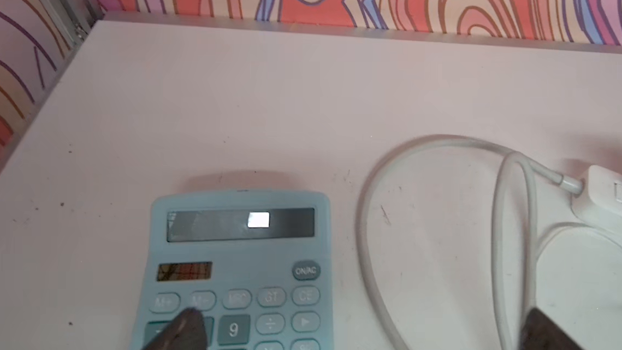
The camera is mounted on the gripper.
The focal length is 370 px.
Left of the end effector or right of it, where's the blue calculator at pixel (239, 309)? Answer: left
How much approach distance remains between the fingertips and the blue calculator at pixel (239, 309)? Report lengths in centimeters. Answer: 9
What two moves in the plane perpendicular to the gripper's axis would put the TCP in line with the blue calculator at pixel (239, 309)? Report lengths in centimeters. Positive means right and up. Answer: -7, -11
